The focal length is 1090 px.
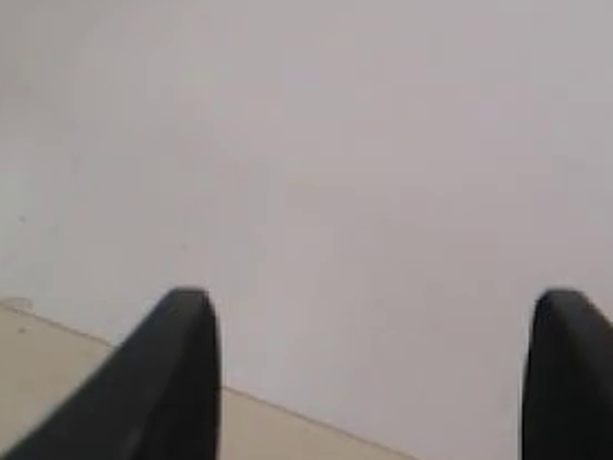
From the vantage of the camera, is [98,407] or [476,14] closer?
[98,407]

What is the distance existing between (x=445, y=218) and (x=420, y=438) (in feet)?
0.53

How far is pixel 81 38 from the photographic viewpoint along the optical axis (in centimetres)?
61.5

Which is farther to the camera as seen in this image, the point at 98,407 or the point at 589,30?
the point at 589,30

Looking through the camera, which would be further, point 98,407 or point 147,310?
point 147,310

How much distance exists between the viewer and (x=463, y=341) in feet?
2.18

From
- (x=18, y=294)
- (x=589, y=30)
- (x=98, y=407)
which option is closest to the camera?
(x=98, y=407)

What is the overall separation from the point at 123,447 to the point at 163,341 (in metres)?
0.02

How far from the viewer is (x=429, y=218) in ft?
2.05

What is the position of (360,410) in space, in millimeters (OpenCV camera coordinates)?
(35, 111, 709)

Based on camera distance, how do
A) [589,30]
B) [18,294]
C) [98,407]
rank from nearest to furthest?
[98,407] → [589,30] → [18,294]

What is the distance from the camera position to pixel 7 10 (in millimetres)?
615

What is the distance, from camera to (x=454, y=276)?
641mm

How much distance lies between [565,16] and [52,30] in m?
0.28

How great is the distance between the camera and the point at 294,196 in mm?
637

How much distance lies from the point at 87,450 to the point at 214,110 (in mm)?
540

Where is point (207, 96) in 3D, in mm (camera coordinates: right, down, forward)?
(-56, -75, 616)

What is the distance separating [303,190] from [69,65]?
5.89 inches

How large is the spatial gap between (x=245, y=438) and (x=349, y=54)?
0.26 metres

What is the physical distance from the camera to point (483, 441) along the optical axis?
2.303 feet

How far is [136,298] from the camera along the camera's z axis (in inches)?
27.79

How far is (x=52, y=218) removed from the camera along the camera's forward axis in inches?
27.05

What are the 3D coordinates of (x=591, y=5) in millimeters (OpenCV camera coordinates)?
(144, -112, 536)
